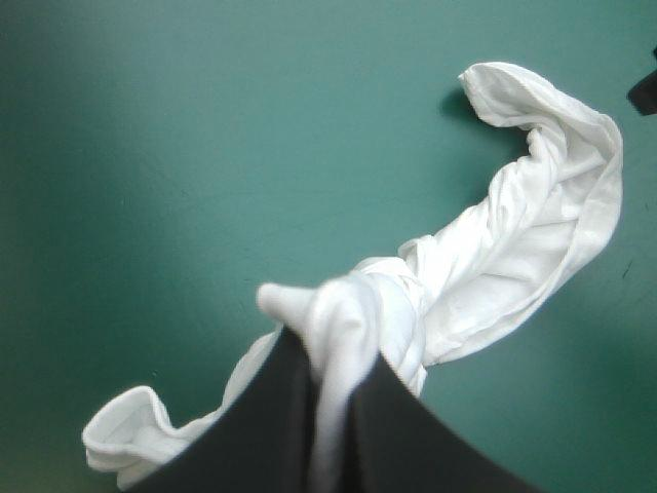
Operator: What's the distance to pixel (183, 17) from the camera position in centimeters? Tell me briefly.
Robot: The depth of pixel (183, 17) is 44.1 centimetres.
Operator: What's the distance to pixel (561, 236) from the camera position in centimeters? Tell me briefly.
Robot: The depth of pixel (561, 236) is 38.9 centimetres.
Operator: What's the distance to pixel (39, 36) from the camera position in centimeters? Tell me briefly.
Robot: The depth of pixel (39, 36) is 41.7 centimetres.
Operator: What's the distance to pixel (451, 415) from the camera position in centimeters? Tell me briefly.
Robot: The depth of pixel (451, 415) is 37.0 centimetres.
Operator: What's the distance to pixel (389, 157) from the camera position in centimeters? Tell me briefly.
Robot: The depth of pixel (389, 157) is 42.8 centimetres.
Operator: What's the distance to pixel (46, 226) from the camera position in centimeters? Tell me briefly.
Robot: The depth of pixel (46, 226) is 37.2 centimetres.
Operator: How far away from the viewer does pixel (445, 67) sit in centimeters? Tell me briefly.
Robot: From the viewpoint of this photo, pixel (445, 67) is 46.3 centimetres away.
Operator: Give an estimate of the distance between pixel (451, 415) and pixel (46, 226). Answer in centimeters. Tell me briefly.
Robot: Pixel (451, 415) and pixel (46, 226) are 32.3 centimetres apart.
